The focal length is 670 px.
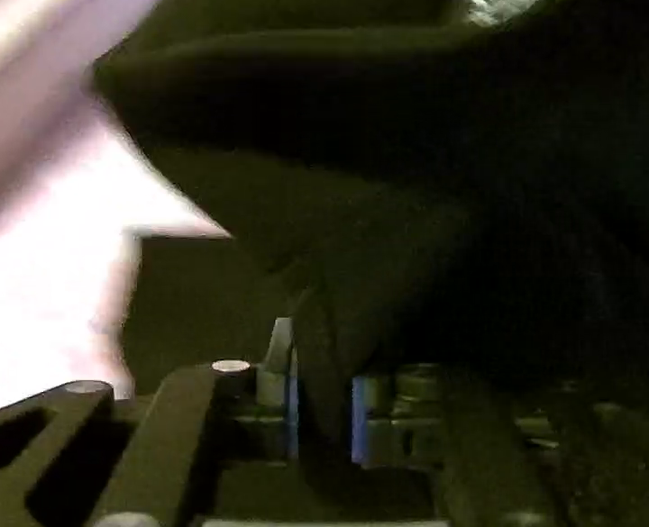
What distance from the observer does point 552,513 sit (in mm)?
67

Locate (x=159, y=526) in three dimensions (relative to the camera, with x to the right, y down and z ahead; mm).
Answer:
(-17, 28, 66)

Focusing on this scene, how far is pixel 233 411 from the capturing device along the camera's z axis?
0.103 metres

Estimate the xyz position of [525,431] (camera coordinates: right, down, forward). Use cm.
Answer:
(2.8, 2.4, 8.9)

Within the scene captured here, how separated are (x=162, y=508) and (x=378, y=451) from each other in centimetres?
4.5

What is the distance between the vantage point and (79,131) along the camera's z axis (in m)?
0.548

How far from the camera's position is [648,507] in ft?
0.213

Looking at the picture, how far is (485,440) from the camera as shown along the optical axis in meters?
0.085

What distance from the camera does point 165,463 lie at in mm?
79

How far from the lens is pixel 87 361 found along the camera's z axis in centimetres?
40.5

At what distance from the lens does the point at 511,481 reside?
2.89 inches

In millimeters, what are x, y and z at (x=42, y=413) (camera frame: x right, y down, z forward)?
(-40, 22, 90)

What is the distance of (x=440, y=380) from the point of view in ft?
0.359
